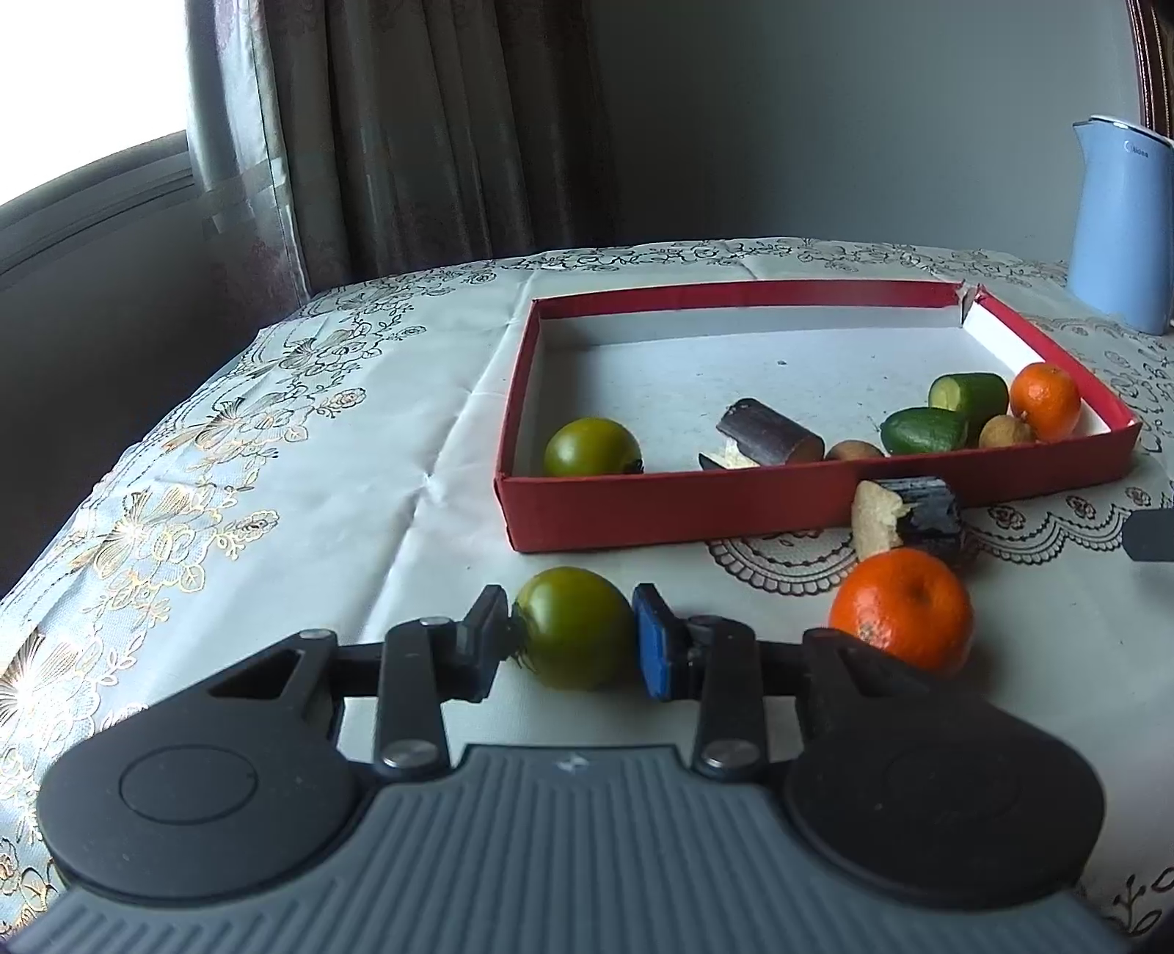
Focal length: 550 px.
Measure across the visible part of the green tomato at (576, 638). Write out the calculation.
True span: about 3.4 cm
Edges: (569, 566), (582, 690)
Apparent span = sqrt((582 - 569)^2 + (690 - 566)^2) = 125 px
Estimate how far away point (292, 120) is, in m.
0.517
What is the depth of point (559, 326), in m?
0.335
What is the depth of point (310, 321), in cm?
49.3
